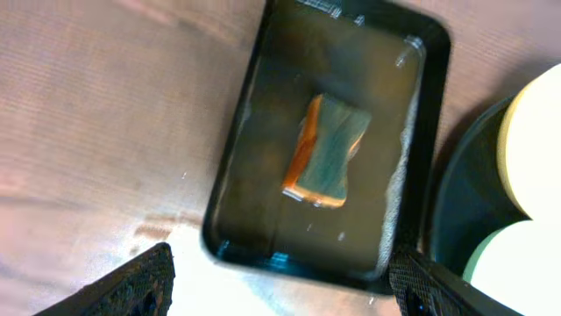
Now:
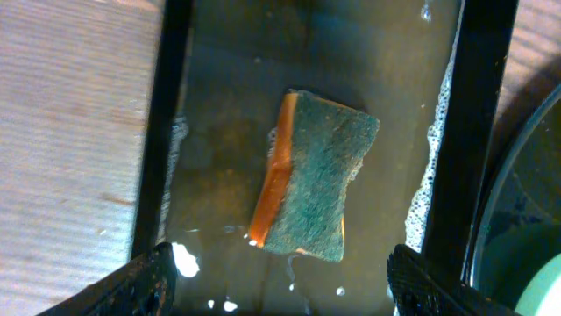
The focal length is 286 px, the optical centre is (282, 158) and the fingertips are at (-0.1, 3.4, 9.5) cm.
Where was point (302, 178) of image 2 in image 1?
[321, 146]
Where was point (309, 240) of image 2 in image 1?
[324, 186]
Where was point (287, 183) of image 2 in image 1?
[311, 148]
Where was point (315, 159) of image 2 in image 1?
[330, 136]
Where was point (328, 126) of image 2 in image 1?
[339, 116]
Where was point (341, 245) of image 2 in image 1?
[343, 192]
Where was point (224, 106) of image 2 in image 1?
[275, 101]
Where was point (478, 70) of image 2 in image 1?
[431, 97]
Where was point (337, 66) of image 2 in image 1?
[346, 86]
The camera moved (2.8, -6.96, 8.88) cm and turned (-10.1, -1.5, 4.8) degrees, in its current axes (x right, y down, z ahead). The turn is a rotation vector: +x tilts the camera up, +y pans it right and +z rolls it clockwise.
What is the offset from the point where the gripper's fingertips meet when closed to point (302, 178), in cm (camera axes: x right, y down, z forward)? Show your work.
Same point in image 1: (321, 146)
Lens distortion: small
Without the rotation = (321, 146) rotated by (10.1, 1.5, -4.8) degrees = (326, 91)
Parallax in y = 91 - 178 = -87 px
Pixels from centre = 91 - 158 = -67 px
Depth = (focal length × move down - pixels from centre × move ahead) / parallax = (286 × (-6.96) - (-67) × 8.88) / (-87) = (-1990.56 - (-594.96)) / (-87) = -1395.6 / (-87) = 16.0 cm
Right of the camera = (x - centre x) × depth / focal length = (302 - 282) × 16.0 / 286 = 1.1 cm
Down from the camera = (y - centre y) × depth / focal length = (178 - 158) × 16.0 / 286 = 1.1 cm
From the fingertips = (right, down, depth) - fingertips = (1.1, 1.1, 16.0) - (-0.1, 3.4, 9.5) = (1.2, -2.3, 6.5) cm
If I closed now, would that point be between the fingertips? no
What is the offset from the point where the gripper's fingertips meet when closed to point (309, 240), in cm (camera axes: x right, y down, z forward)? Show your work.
Same point in image 1: (324, 186)
Lens distortion: small
Without the rotation = (324, 186) rotated by (10.1, 1.5, -4.8) degrees = (332, 132)
Parallax in y = 132 - 240 = -108 px
Pixels from centre = 132 - 158 = -26 px
Depth = (focal length × move down - pixels from centre × move ahead) / parallax = (286 × (-6.96) - (-26) × 8.88) / (-108) = (-1990.56 - (-230.88)) / (-108) = -1759.68 / (-108) = 16.3 cm
Right of the camera = (x - centre x) × depth / focal length = (309 - 282) × 16.3 / 286 = 1.5 cm
Down from the camera = (y - centre y) × depth / focal length = (240 - 158) × 16.3 / 286 = 4.7 cm
From the fingertips = (right, down, depth) - fingertips = (1.5, 4.7, 16.3) - (-0.1, 3.4, 9.5) = (1.6, 1.3, 6.8) cm
If I closed now, would that point be between the fingertips? no
